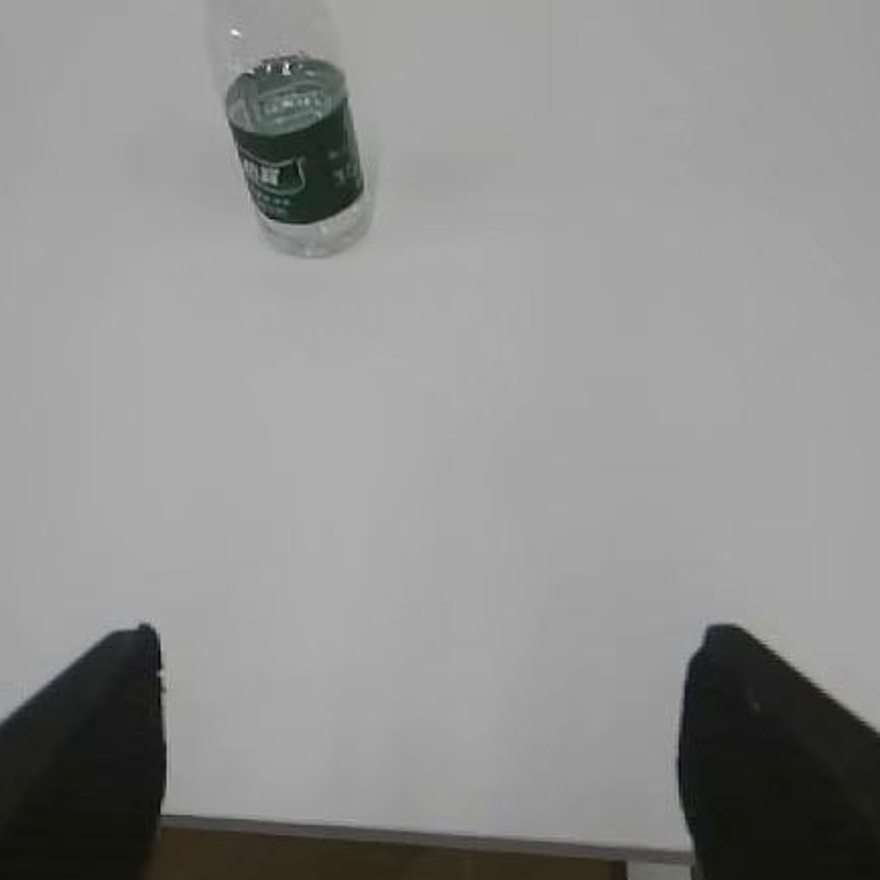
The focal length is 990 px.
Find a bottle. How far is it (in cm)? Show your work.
Pixel: (295, 143)
Edges: (232, 136), (350, 111)
Size in the image = √((350 − 232)² + (136 − 111)²) = 121 px
True size ≈ 5.6 cm
Distance from the camera = focal length × true size ÷ size in the image = 990 × 5.6 ÷ 121 = 45.8 cm
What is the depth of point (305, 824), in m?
0.35
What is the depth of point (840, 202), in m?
0.51
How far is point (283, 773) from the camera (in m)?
0.36
